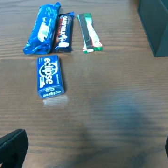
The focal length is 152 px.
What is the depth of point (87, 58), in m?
0.298
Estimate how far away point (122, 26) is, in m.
0.357
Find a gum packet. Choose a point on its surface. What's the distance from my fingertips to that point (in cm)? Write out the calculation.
Where the fingertips would meet: at (93, 137), depth ≈ 9.5 cm
Gum packet: at (50, 76), depth ≈ 24.3 cm
Forward = object depth - fingertip depth = 24.3 - 9.5 = 14.8 cm
Right of the fingertips ≈ -7.1 cm
Down from the fingertips ≈ -4.6 cm
Total distance = sqrt(forward^2 + right^2 + down^2) = sqrt(14.8^2 + (-7.1)^2 + (-4.6)^2) = 17.0 cm
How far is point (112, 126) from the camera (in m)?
0.214
